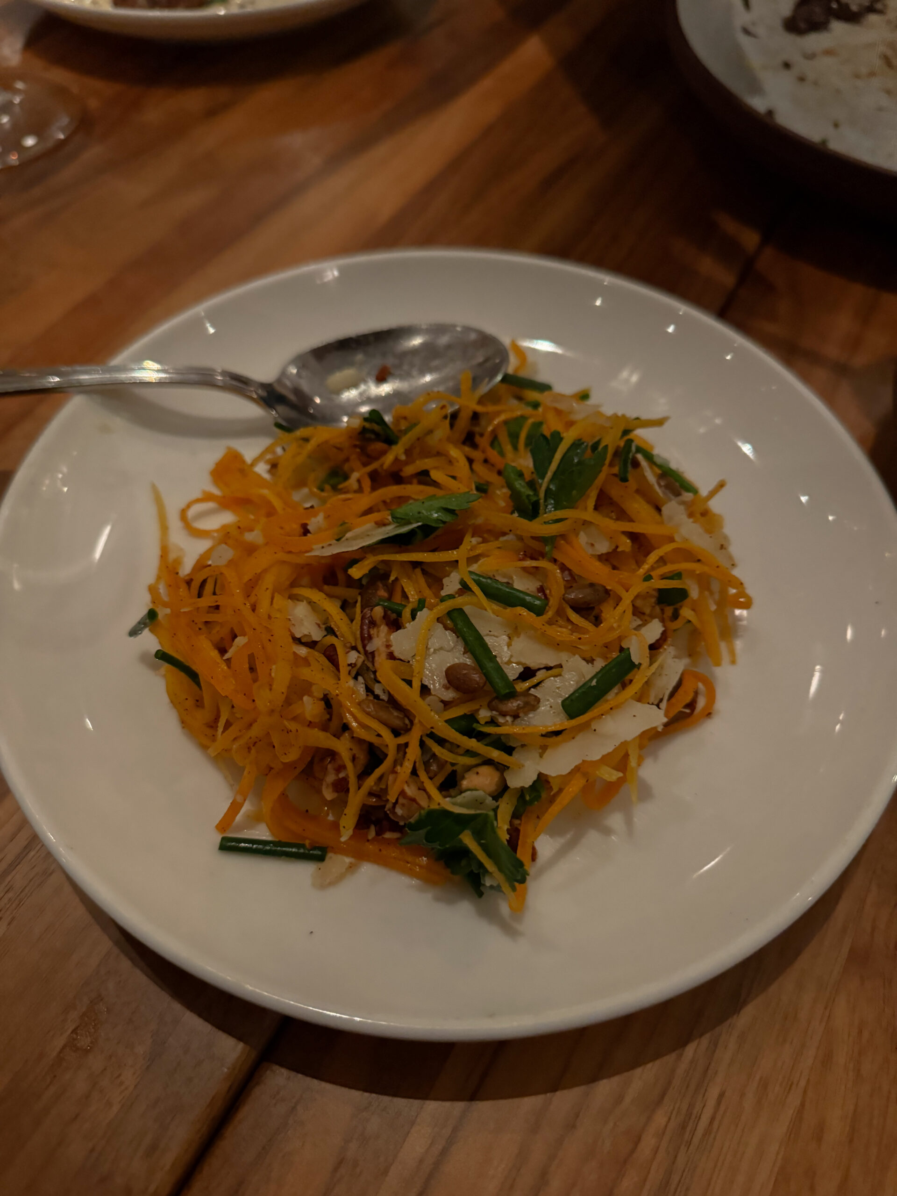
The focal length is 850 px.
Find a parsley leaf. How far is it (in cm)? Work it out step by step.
Location: (458, 853)
Opposite edges: (413, 818), (525, 877)
Size in pixels = sqrt((525 - 413)**2 + (877 - 818)**2) = 127 px
True size ~ 3.1 cm
Depth = focal length * true size / size in pixels = 850 * 3.1 / 127 = 20.7 cm
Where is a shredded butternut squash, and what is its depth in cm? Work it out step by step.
Location: (445, 627)
Opposite edges: (167, 694), (727, 550)
Size in pixels = sqrt((727 - 167)**2 + (694 - 550)**2) = 578 px
True size ~ 16.4 cm
Depth = focal length * true size / size in pixels = 850 * 16.4 / 578 = 24.1 cm
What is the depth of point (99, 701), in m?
0.233
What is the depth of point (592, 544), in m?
0.247
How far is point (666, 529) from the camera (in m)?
0.249
